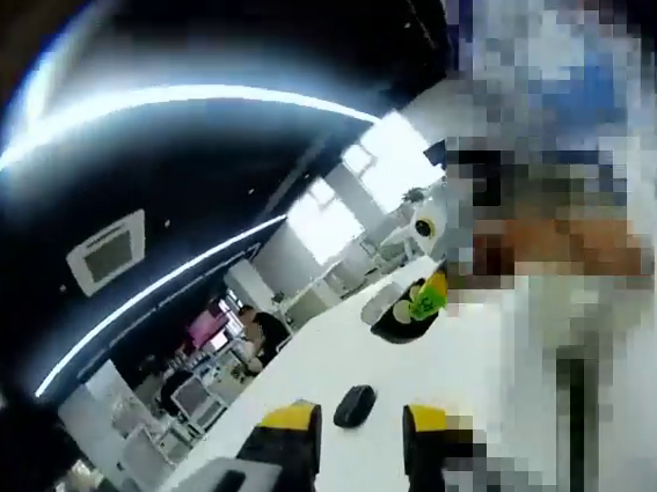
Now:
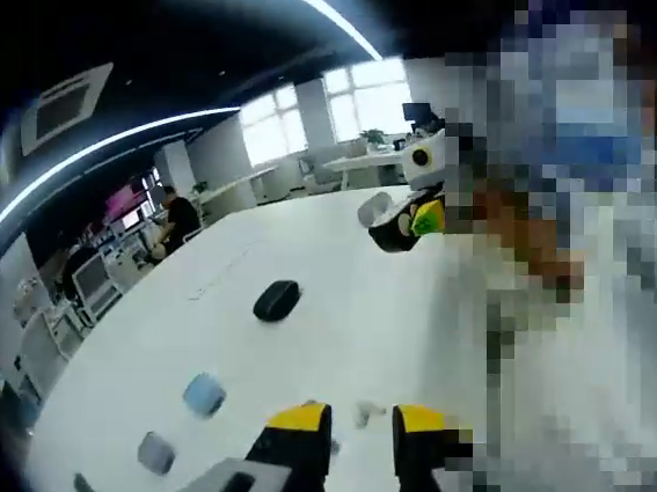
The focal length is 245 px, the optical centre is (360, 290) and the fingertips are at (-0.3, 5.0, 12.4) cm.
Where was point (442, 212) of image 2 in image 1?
[444, 283]
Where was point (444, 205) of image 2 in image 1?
[448, 273]
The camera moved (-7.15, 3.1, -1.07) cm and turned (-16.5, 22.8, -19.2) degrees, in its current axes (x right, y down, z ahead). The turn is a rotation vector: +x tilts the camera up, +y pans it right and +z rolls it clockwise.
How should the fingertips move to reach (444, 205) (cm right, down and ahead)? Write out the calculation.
Match in image 1: (448, 273)
Lens distortion: small
With the camera's turn undone = (448, 273) rotated by (16.5, -22.8, 19.2) degrees = (362, 217)
Disparity in x = 362 - 444 = -82 px
Pixels from centre = 362 - 360 = 2 px
Depth = (focal length * move right - pixels from centre * move ahead) / disparity = (245 * (-7.15) - 2 * (-1.07)) / (-82) = (-1751.75 - (-2.14)) / (-82) = -1749.61 / (-82) = 21.3 cm
Right of the camera ~ 7.9 cm
Down from the camera ~ -8.1 cm
Offset = (right, down, depth) - fingertips = (7.9, -8.1, 21.3) - (-0.3, 5.0, 12.4) = (8.2, -13.1, 8.9) cm
Between the fingers? no
